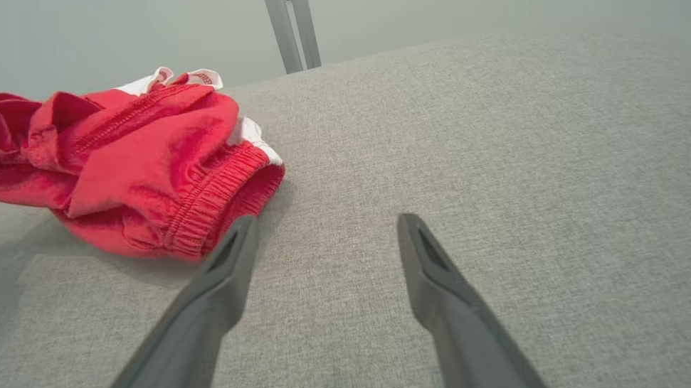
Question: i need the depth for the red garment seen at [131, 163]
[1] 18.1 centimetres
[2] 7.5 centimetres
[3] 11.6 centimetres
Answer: [1]

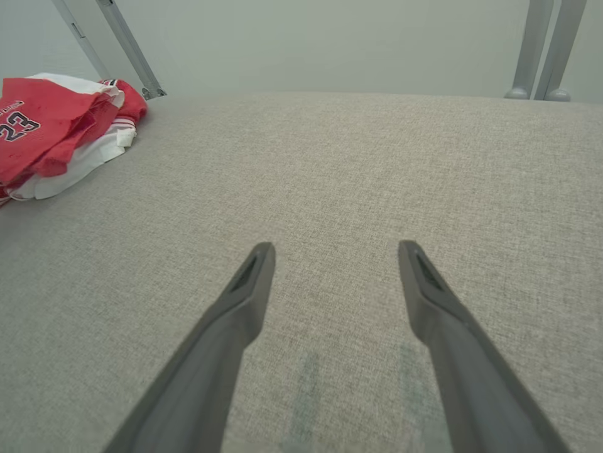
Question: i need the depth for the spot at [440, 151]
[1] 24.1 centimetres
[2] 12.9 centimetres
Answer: [1]

